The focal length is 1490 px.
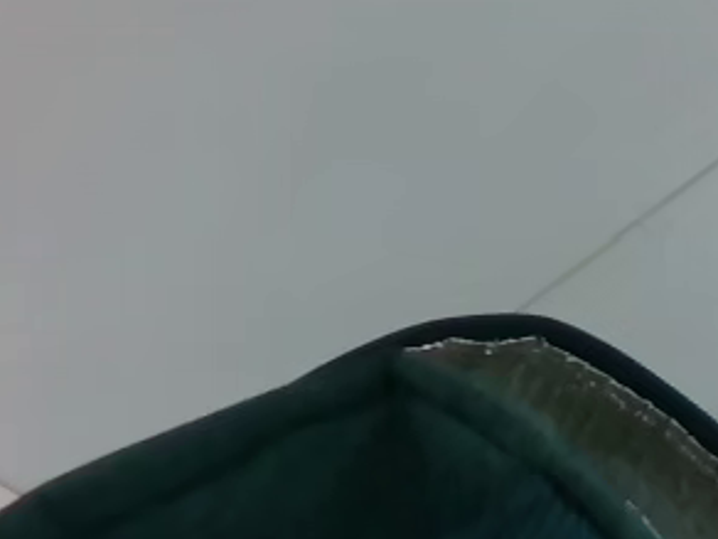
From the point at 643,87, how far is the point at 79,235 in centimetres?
23.0

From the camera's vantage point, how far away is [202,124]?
490 mm

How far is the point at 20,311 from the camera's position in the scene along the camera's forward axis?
1.691 feet

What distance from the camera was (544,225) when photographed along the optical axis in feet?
2.056

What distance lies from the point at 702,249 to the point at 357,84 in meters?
0.267

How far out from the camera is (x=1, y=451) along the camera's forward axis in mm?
568

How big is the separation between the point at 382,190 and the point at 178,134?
0.097 meters

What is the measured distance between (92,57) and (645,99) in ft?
0.795

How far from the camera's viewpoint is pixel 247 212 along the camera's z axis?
0.530m

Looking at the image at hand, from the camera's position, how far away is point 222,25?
463mm

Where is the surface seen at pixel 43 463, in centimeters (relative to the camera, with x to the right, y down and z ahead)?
(-12.1, 7.5, 58.5)

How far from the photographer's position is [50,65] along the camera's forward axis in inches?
17.53

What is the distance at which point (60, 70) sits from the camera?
0.447 meters

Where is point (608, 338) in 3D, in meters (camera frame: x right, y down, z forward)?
(0.123, 0.034, 0.731)

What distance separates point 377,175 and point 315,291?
59 millimetres

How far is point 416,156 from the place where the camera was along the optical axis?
1.812 feet

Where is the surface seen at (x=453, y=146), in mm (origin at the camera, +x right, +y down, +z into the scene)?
(35, -46, 559)

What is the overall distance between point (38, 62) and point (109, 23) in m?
0.023
